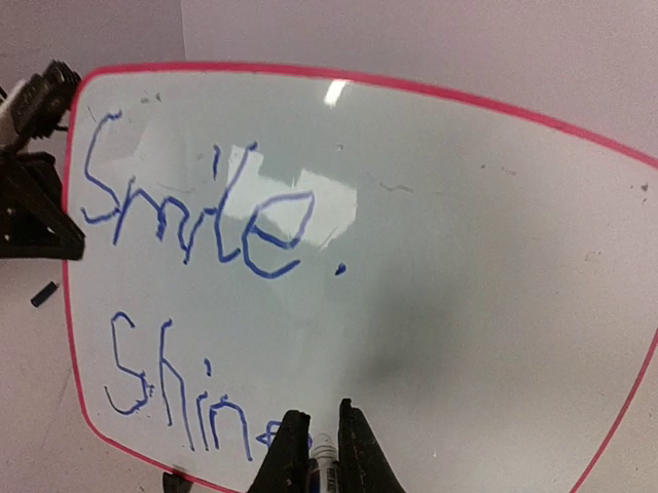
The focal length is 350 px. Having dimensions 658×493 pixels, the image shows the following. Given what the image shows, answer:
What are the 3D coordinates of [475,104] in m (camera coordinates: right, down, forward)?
(0.080, -0.075, 0.163)

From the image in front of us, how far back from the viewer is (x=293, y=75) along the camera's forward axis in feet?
0.572

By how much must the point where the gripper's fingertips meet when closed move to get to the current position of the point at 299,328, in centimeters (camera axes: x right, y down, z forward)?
(-1.5, -0.5, 10.5)

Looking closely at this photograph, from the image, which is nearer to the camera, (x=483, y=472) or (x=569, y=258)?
(x=569, y=258)

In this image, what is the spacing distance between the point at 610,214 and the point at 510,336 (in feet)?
0.311

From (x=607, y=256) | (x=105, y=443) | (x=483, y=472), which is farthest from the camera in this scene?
(x=105, y=443)

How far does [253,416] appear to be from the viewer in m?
0.216

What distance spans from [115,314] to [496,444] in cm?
27.9

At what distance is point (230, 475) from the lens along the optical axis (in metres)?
0.230

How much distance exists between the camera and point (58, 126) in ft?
0.671

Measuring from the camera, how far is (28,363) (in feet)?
0.997

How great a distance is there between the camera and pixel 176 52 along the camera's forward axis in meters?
0.650

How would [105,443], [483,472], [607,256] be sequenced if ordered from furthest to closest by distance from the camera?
[105,443]
[483,472]
[607,256]

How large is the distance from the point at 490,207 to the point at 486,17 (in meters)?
0.348

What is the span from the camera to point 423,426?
198 millimetres

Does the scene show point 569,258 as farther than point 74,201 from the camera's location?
No

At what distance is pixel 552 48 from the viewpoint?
326 millimetres

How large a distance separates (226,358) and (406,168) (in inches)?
6.13

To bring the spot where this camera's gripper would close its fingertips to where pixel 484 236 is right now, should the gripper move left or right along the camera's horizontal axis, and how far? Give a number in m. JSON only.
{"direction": "right", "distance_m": 0.084}

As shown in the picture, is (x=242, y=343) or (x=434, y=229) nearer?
(x=434, y=229)

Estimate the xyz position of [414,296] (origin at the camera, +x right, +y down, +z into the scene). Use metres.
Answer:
(0.050, 0.026, 0.185)

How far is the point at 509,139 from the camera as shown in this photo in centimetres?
16.3

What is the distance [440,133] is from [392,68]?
37.0cm

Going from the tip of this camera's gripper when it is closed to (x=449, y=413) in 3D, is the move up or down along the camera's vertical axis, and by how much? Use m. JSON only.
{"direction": "down", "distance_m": 0.052}

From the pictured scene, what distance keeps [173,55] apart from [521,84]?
672mm

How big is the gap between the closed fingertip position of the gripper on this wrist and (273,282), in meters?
0.111

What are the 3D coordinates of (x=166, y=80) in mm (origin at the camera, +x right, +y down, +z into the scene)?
(-94, -101, 185)
